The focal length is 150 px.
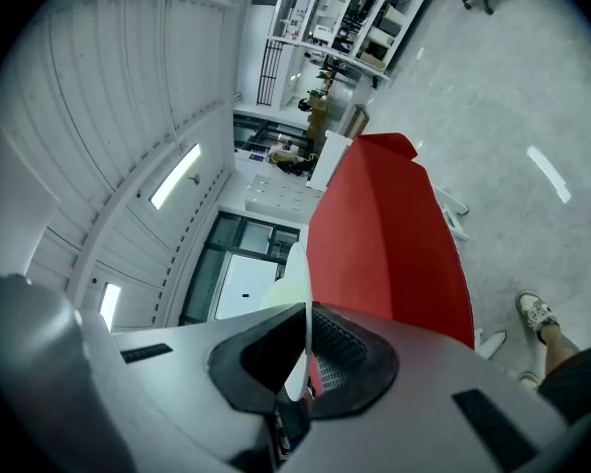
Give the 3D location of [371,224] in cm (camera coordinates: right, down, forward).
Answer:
(12.7, -2.0, 23.7)

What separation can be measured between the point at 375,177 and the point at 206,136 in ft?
9.04

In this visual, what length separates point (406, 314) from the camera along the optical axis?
154 mm

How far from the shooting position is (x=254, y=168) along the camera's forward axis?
130.59 inches

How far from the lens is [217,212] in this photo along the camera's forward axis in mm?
2913

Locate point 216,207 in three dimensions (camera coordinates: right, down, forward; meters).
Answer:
(-1.526, -0.545, 2.806)

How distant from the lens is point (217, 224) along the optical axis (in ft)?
9.57

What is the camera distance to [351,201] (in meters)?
0.33

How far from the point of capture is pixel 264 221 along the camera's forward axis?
3020 millimetres

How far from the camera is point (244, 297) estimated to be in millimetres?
1958

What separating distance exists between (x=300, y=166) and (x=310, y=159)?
308 mm

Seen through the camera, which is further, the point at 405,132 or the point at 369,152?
the point at 405,132

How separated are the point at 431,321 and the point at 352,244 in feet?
0.64

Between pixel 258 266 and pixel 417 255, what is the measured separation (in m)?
2.14

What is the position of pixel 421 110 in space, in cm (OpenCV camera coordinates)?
(86.6, -90.6, 67.3)

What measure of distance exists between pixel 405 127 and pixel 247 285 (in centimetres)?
244.4

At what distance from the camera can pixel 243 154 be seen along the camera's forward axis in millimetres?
3476

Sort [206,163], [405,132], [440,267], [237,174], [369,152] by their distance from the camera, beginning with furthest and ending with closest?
[237,174]
[206,163]
[405,132]
[369,152]
[440,267]

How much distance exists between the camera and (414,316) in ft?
0.50

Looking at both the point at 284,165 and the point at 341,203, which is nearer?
the point at 341,203

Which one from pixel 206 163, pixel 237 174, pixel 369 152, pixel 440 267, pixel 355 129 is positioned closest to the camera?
pixel 440 267

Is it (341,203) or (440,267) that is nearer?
(440,267)

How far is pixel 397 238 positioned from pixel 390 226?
0.02 meters
